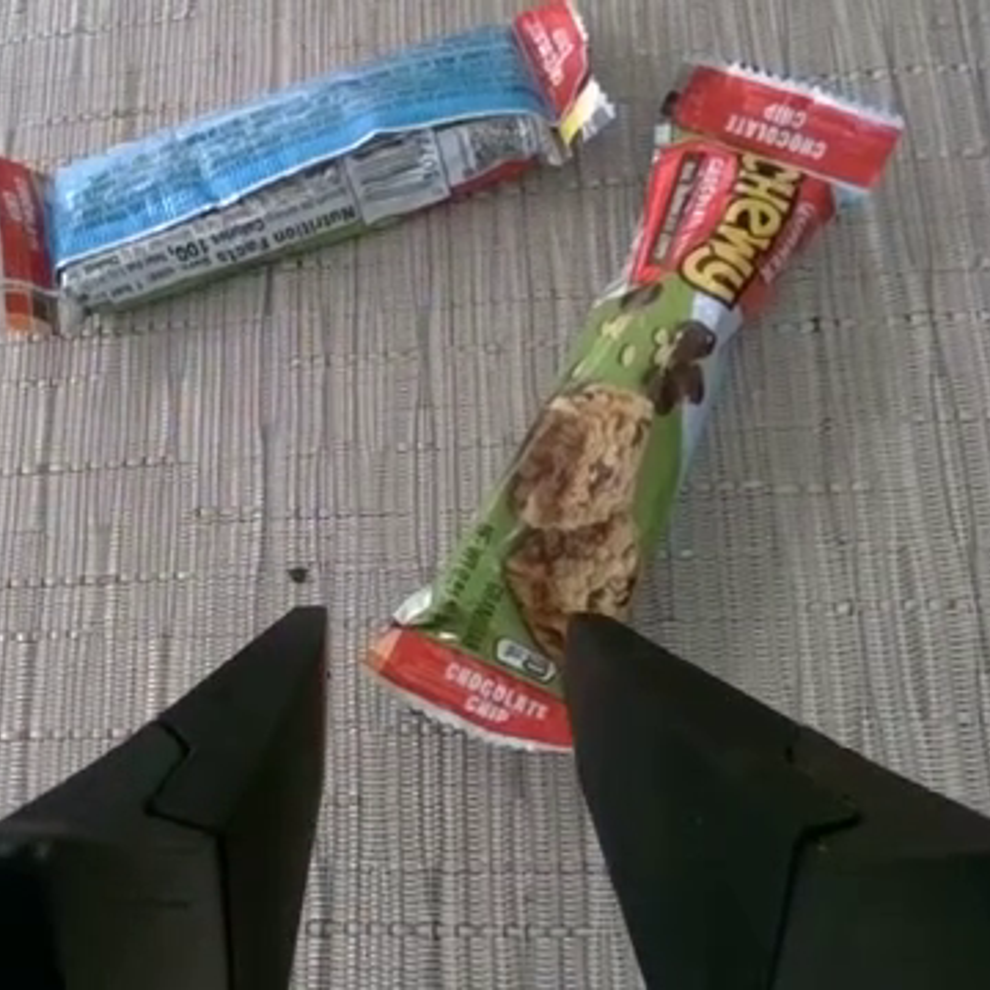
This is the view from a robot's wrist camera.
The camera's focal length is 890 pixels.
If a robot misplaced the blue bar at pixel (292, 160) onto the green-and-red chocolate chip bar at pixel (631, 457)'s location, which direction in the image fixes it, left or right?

left

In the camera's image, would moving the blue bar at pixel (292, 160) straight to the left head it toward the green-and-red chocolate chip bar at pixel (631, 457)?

no

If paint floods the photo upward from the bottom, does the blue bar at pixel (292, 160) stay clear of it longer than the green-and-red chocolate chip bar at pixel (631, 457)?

yes

